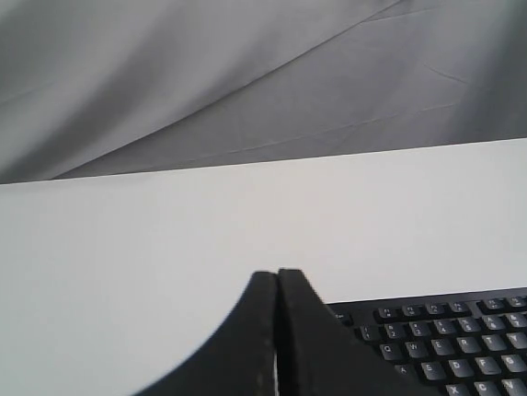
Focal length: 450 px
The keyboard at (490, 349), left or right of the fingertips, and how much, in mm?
Measured sideways from the fingers, the position of the keyboard at (490, 349) is 152 mm to the right.
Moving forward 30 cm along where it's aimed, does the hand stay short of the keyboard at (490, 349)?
no
